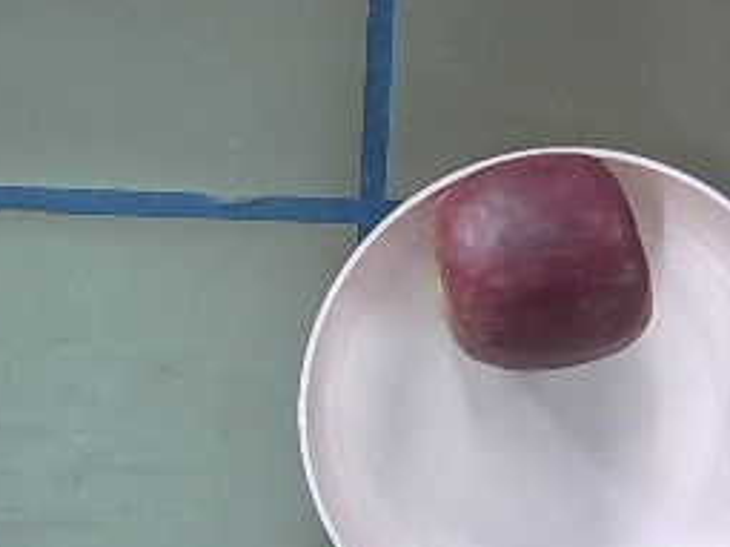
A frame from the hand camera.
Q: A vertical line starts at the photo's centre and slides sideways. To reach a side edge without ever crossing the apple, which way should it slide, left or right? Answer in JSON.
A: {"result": "left"}
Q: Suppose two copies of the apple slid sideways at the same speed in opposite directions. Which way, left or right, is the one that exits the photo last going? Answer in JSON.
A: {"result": "left"}
